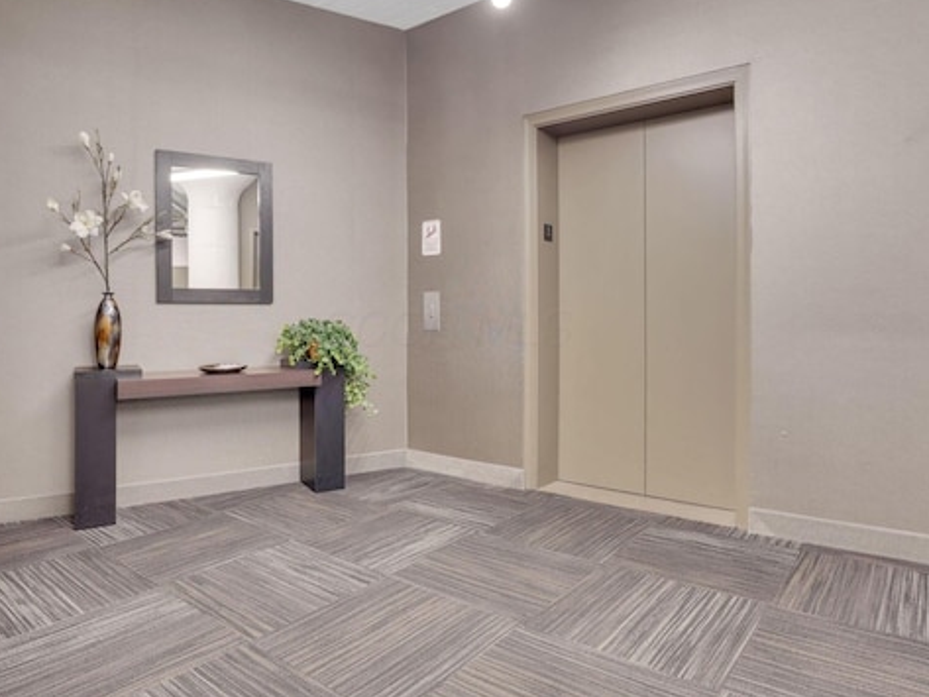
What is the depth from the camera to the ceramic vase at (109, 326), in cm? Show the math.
Edge pixels: (107, 292), (107, 369)
True size parallel to the image plane ~ 39.2 cm
Size in the image = 369 - 292 = 77 px
Focal length ~ 660 px
Distance from the camera = focal length * true size / size in the image = 660 * 39.2 / 77 = 336.0 cm
